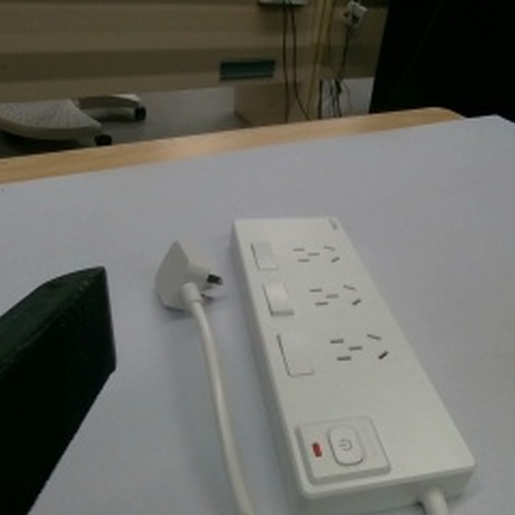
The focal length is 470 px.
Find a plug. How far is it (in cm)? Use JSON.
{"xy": [183, 271], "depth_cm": 28.7}
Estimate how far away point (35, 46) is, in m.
1.32
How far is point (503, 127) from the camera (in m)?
0.67
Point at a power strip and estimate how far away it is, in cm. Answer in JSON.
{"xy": [372, 449], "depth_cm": 21.2}
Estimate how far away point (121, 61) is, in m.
1.45
